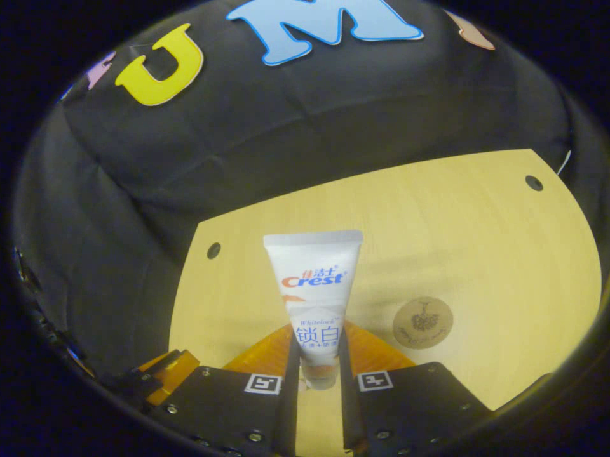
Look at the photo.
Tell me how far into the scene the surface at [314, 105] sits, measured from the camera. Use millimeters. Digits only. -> 423
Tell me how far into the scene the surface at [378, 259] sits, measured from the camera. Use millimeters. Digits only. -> 331
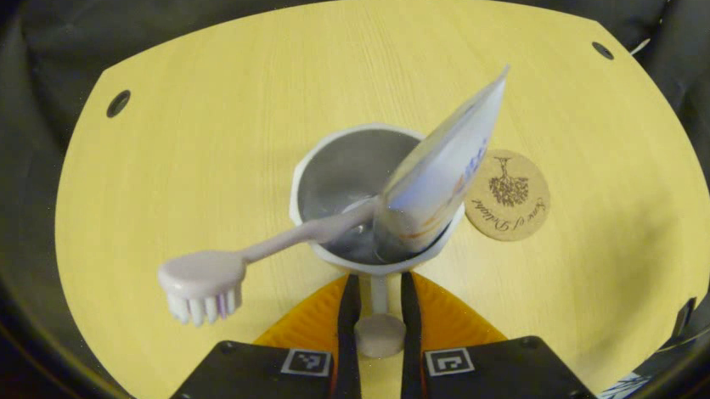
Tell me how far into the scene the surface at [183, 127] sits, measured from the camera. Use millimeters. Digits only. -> 283
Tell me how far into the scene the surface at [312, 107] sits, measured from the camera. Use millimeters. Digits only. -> 286
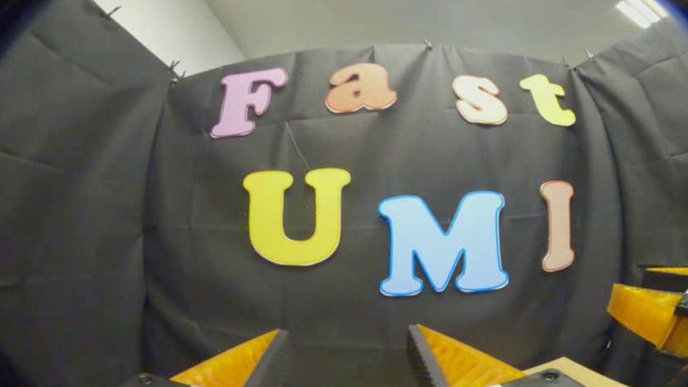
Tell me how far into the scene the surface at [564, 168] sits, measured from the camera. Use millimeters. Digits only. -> 770
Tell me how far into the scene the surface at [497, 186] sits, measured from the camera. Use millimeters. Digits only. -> 799
